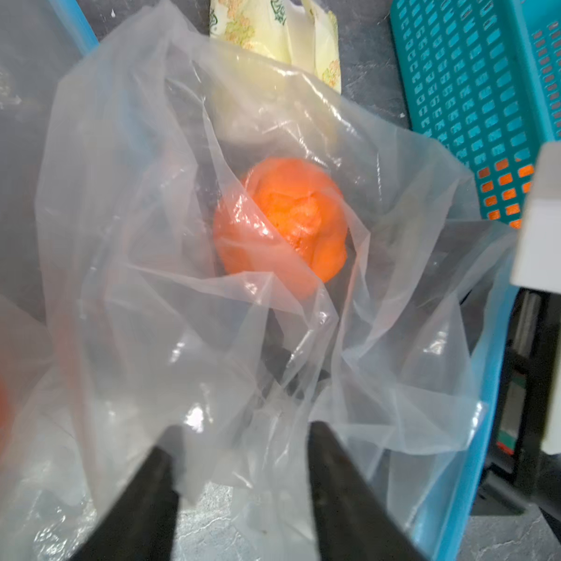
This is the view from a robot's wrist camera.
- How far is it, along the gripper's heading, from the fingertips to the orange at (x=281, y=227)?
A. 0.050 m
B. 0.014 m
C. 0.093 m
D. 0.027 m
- C. 0.093 m
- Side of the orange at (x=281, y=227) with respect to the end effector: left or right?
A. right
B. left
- A. right
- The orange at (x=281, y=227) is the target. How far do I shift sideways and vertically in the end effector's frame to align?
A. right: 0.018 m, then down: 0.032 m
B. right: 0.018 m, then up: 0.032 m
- B. right: 0.018 m, then up: 0.032 m
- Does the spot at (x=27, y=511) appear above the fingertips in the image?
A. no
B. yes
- A. no
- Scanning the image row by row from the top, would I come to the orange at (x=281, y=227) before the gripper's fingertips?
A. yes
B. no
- A. yes
